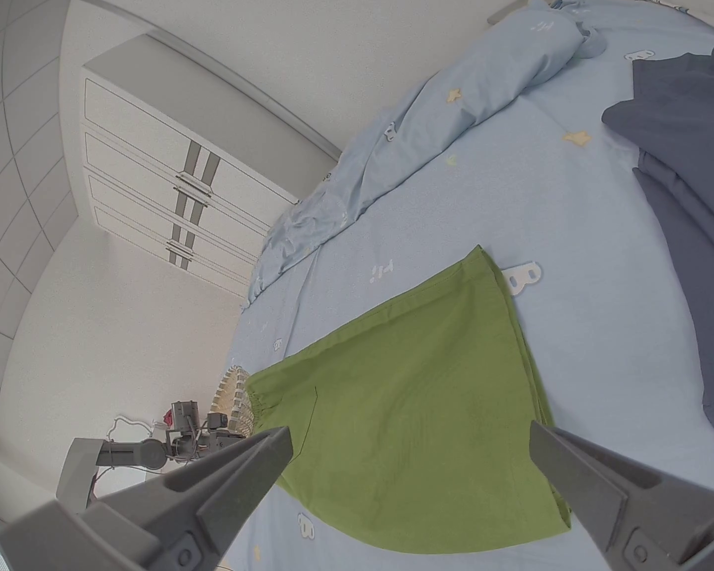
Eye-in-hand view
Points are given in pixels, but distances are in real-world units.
the point at 588,389 to the point at 243,185 straight line - 158.7 centimetres
farther one between the point at 198,206 and the point at 280,507 - The point at 198,206
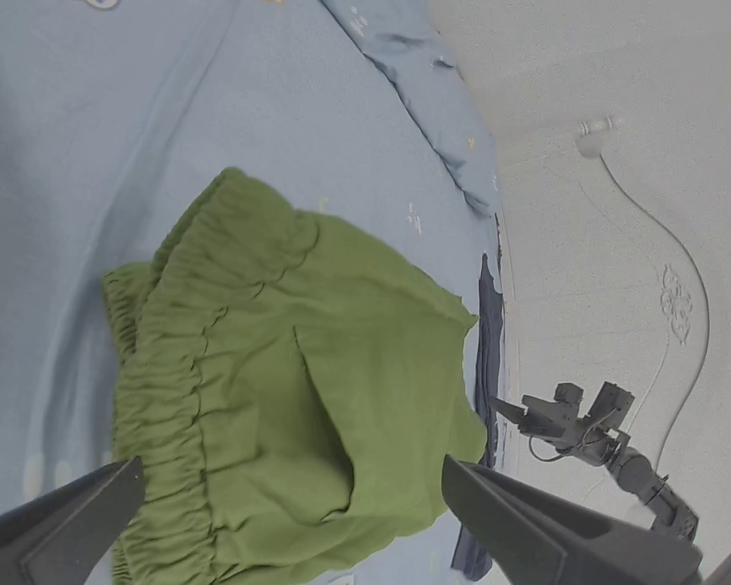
the point at 96,238 to the point at 352,165 straight line - 24.8 centimetres
farther one between the point at 123,155 and the point at 9,343 - The point at 123,155
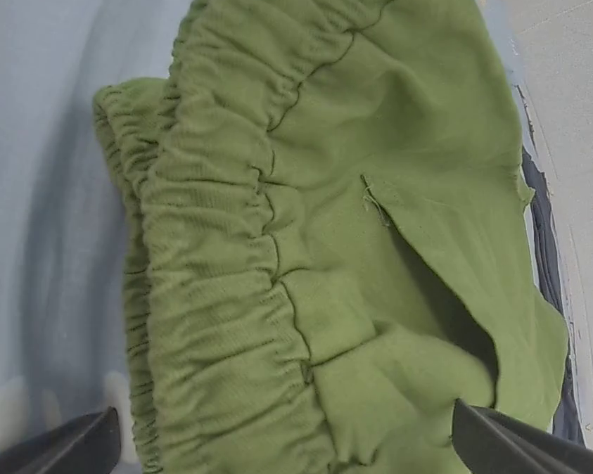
the point at 31,142 to the point at 6,232 straight line - 2.4 centimetres
farther one between the point at 582,340 and the point at 120,242 - The point at 582,340
